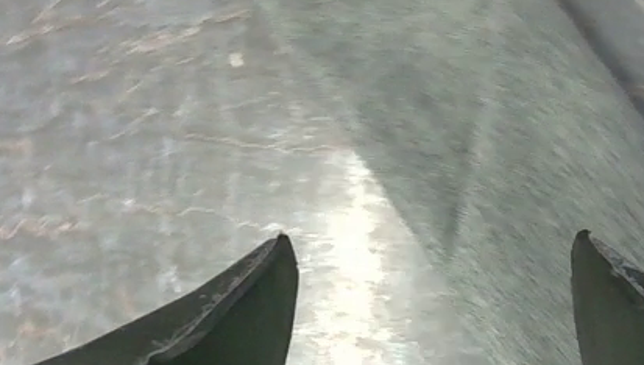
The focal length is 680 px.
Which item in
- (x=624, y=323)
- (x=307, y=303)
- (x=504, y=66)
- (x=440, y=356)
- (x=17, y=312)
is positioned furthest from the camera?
(x=17, y=312)

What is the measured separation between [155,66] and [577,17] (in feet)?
0.573

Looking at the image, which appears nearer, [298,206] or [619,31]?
[619,31]

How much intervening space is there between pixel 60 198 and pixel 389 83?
16.7 cm

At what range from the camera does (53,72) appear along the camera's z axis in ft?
1.056

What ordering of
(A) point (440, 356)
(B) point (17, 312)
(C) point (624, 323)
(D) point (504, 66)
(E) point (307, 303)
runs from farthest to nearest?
(B) point (17, 312) > (E) point (307, 303) > (A) point (440, 356) > (D) point (504, 66) > (C) point (624, 323)

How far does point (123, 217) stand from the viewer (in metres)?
0.306

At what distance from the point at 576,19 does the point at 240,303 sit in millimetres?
171

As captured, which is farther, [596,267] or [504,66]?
[504,66]

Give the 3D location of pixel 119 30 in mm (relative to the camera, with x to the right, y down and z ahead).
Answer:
(-85, -65, 307)

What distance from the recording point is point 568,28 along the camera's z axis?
208 mm

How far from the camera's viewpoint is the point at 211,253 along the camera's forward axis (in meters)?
0.288

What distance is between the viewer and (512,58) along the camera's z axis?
0.210m

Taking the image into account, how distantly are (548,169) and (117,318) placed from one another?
0.197 metres

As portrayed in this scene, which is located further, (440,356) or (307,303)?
(307,303)

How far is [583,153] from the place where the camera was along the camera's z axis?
0.202 metres

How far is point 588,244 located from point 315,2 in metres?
0.146

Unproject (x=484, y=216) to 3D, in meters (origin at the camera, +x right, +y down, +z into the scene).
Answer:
(0.053, 0.011, 0.215)

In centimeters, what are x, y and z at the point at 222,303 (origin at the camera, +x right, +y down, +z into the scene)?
(-1.5, 1.8, 10.7)

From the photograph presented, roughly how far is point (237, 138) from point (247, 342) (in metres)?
0.175

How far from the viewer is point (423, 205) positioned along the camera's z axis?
0.229 metres

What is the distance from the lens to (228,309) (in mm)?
105

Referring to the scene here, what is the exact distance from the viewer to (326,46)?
24.3 cm
